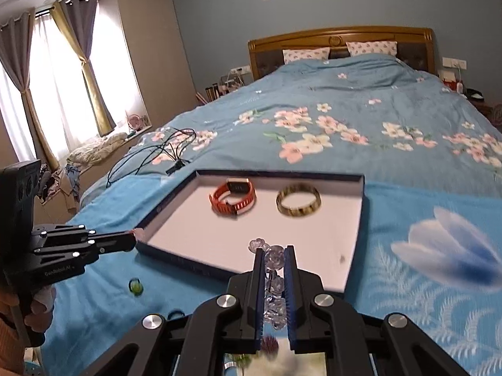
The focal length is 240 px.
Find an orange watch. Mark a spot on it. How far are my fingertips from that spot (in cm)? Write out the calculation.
Where the fingertips would meet: at (274, 262), depth ≈ 12.9 cm
Orange watch: at (235, 186), depth ≈ 37.8 cm
Ahead = object depth - fingertip depth = 37.8 - 12.9 = 24.9 cm
Right of the fingertips ≈ -6.0 cm
Down from the fingertips ≈ -5.3 cm
Distance = sqrt(ahead^2 + right^2 + down^2) = sqrt(24.9^2 + (-6.0)^2 + (-5.3)^2) = 26.2 cm
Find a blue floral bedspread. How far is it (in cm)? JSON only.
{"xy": [462, 246], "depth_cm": 20.8}
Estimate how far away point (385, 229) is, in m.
0.262
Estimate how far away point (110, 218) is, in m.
0.406
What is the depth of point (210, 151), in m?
0.695
